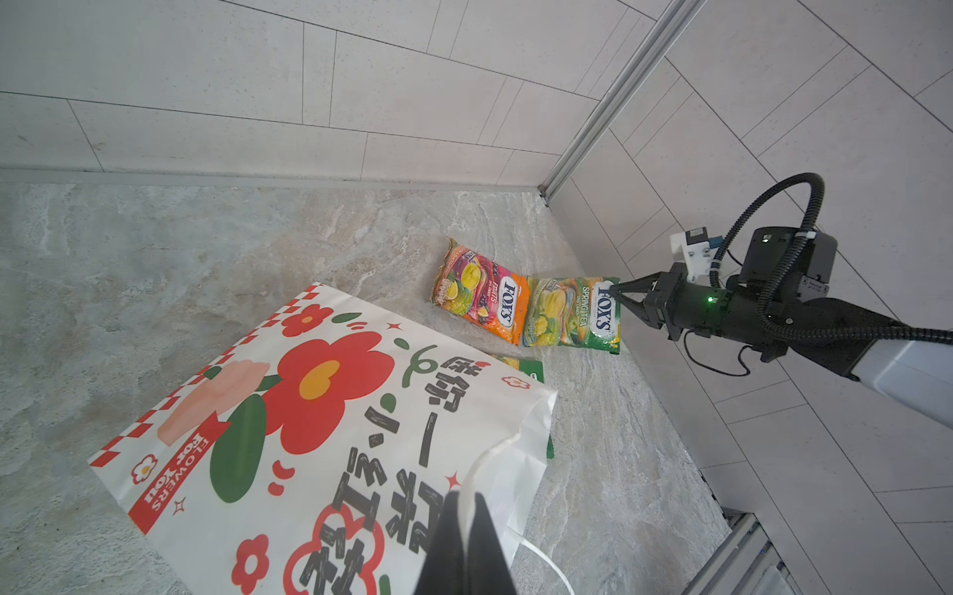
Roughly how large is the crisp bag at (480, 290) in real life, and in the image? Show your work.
True size: about 16.7 cm
Edges: (440, 270), (525, 313)
Apparent size = sqrt((525 - 440)^2 + (313 - 270)^2) = 95 px
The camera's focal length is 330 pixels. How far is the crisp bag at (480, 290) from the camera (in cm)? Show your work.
Depth = focal length * true size / apparent size = 330 * 16.7 / 95 = 58.0 cm
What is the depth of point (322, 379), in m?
0.232
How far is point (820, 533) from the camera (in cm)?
52.0
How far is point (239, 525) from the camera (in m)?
0.184
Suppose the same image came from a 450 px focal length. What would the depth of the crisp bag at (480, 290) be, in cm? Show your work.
Depth = focal length * true size / apparent size = 450 * 16.7 / 95 = 79.1 cm
